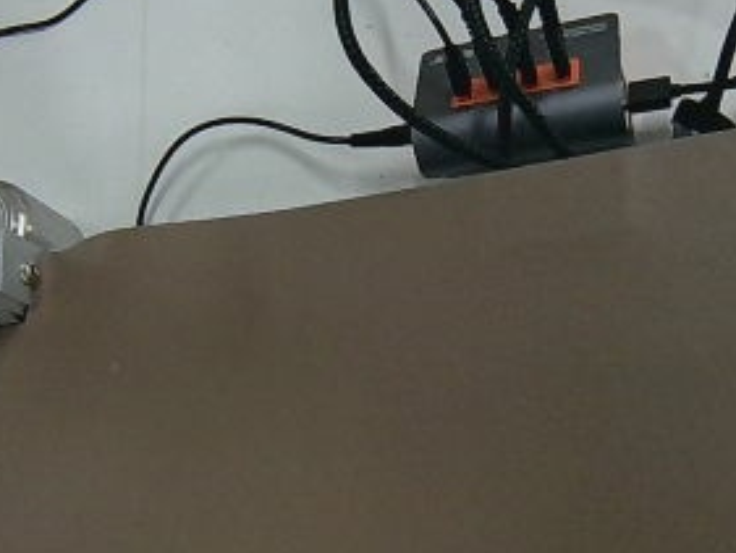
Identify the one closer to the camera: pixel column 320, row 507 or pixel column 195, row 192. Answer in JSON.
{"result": "pixel column 320, row 507"}
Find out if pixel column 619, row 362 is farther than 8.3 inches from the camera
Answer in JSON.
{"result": true}
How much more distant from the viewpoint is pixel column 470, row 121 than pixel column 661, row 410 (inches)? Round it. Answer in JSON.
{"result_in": 6}
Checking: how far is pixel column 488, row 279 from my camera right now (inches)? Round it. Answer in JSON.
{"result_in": 17}
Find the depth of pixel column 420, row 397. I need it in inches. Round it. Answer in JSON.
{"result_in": 16}
